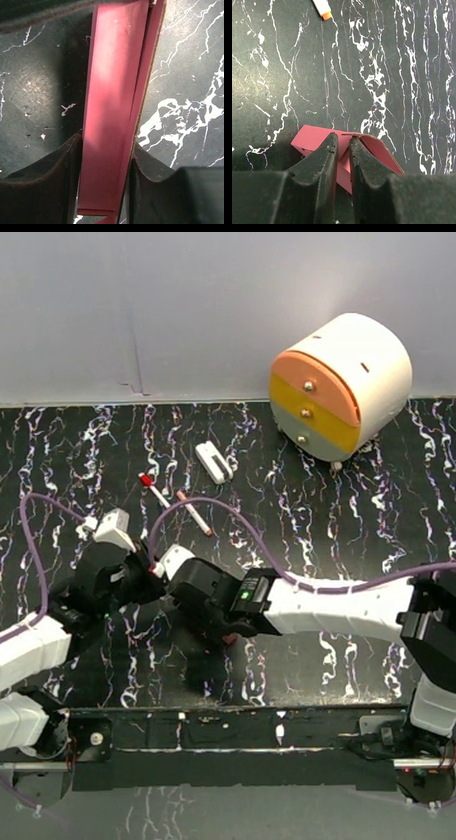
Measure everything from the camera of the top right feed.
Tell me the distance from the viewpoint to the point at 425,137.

About 15.2 inches.

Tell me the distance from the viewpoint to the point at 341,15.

About 9.8 inches.

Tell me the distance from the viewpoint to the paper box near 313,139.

About 7.2 inches.

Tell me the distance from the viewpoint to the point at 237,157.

About 6.7 inches.

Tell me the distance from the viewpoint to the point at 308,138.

About 7.5 inches.

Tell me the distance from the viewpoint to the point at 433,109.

About 16.2 inches.

